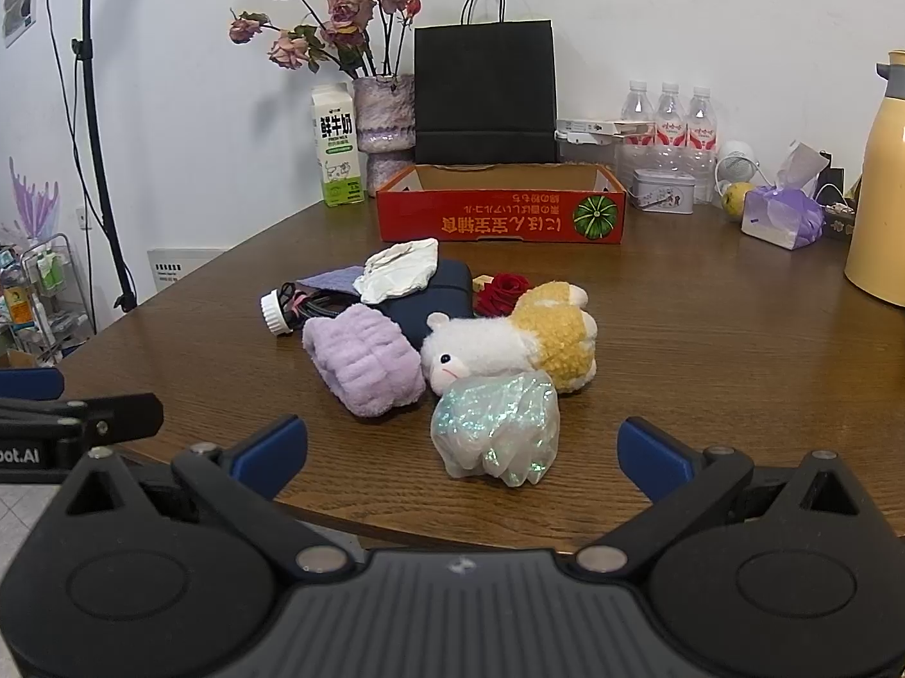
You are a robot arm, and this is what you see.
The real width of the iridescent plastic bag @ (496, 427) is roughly 0.064 metres.
